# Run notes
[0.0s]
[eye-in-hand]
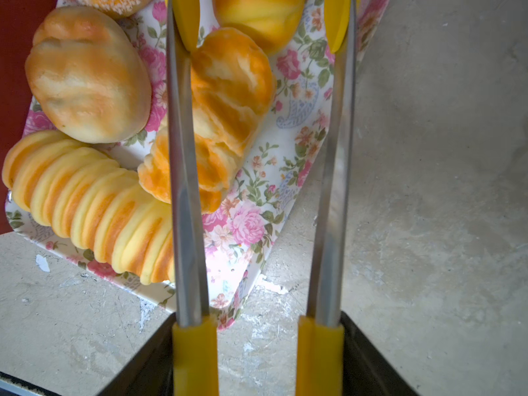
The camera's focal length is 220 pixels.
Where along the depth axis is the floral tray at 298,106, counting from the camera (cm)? 17.3 cm
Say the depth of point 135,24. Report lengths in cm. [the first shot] 16.6 cm
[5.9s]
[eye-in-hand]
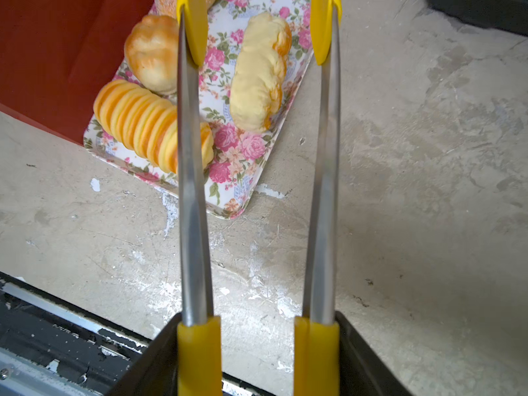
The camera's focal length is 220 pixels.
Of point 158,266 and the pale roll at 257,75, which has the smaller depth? the pale roll at 257,75
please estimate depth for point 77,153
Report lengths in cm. 27.1 cm
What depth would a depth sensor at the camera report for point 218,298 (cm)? 24.2 cm
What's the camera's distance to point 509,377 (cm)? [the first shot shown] 20.5 cm
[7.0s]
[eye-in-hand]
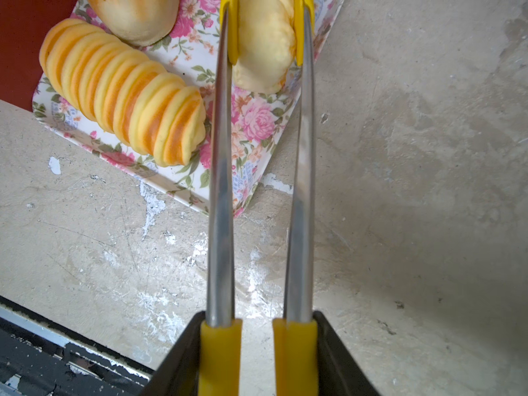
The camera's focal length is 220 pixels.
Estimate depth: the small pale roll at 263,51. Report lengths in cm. 13.7 cm
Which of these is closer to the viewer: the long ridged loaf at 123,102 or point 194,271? the long ridged loaf at 123,102
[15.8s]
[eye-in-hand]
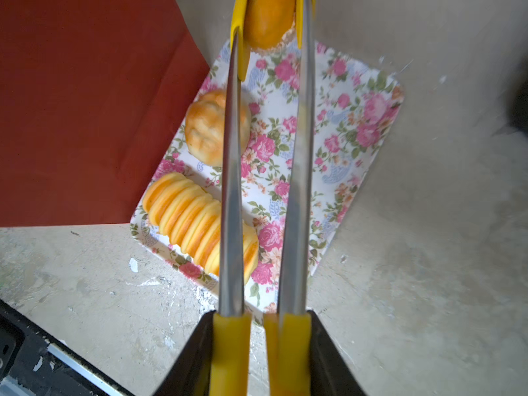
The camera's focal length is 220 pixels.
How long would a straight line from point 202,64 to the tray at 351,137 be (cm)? 19.5 cm
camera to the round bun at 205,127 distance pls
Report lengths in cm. 22.8 cm
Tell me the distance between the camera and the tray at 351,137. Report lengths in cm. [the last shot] 26.2 cm
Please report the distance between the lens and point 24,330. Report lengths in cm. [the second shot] 24.0 cm
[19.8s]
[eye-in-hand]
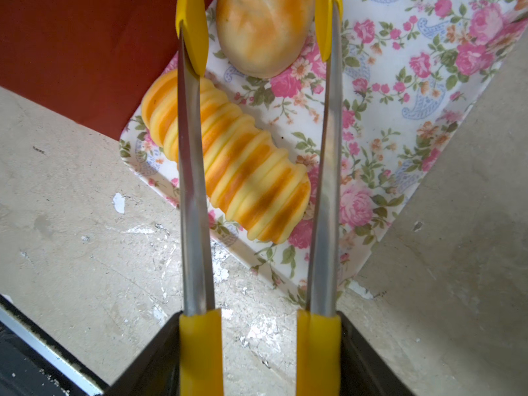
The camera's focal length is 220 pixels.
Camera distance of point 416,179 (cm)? 17.3 cm
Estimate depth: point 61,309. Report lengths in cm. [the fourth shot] 27.8 cm
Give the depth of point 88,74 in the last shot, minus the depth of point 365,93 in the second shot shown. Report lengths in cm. -13.4 cm
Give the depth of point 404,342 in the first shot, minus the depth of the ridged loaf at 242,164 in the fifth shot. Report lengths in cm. 5.6 cm
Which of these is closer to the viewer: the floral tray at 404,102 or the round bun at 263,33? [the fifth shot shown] the round bun
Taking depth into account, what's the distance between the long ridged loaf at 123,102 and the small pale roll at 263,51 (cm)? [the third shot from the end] 10.7 cm
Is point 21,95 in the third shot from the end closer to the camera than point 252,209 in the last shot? no
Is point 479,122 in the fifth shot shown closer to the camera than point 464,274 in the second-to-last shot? yes
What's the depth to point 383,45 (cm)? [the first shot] 16.9 cm
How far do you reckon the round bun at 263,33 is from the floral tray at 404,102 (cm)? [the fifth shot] 12.6 cm
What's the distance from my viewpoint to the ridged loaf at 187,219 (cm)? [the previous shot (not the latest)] 23.0 cm
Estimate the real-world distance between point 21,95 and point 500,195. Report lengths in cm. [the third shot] 41.4 cm
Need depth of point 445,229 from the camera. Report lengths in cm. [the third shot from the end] 19.3 cm
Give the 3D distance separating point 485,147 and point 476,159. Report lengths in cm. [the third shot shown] 1.3 cm
